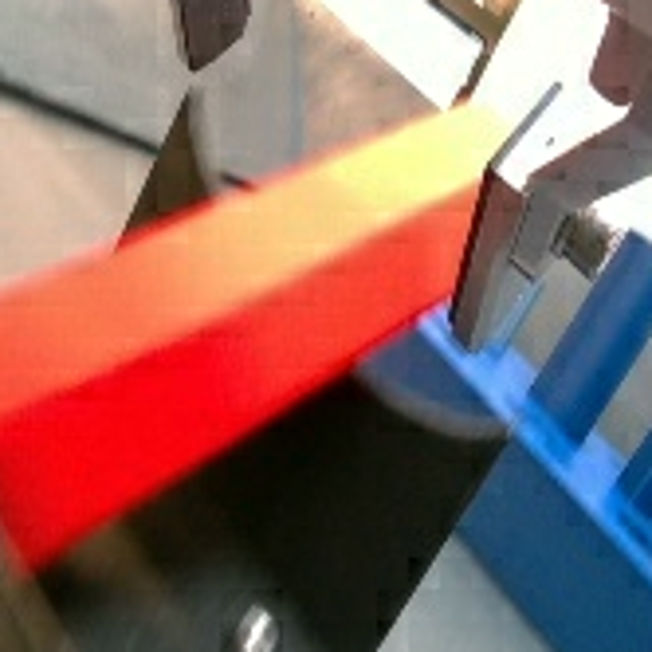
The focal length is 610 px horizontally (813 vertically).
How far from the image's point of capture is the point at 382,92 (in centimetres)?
62.3

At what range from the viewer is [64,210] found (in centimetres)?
26.5

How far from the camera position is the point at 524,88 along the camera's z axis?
670 millimetres

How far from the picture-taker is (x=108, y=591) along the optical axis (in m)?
0.134

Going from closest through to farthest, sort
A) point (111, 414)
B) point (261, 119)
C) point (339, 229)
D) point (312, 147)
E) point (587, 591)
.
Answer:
point (111, 414) < point (339, 229) < point (587, 591) < point (261, 119) < point (312, 147)

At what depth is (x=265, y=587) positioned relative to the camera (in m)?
0.169

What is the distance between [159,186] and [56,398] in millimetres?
98

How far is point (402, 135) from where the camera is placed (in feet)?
0.532

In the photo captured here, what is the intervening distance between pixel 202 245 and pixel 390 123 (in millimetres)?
520

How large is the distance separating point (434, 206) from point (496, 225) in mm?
25

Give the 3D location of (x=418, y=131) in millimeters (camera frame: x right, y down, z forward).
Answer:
(25, -40, 165)

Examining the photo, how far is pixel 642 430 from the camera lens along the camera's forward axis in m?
0.530

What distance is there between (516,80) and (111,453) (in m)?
0.653

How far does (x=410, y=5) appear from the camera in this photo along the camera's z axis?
8.423 feet

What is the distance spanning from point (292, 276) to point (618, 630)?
23.1cm

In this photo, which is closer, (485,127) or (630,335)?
(485,127)

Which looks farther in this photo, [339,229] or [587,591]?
[587,591]

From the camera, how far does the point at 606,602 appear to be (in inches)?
11.07

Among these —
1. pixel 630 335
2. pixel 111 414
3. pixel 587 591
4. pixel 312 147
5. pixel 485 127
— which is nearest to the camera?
pixel 111 414

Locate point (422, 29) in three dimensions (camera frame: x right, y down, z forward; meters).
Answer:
(0.410, -0.949, 2.570)

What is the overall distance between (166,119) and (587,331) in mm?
298

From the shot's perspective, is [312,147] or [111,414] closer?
[111,414]

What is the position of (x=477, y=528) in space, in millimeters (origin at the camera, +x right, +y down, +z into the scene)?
(73, 73, 306)
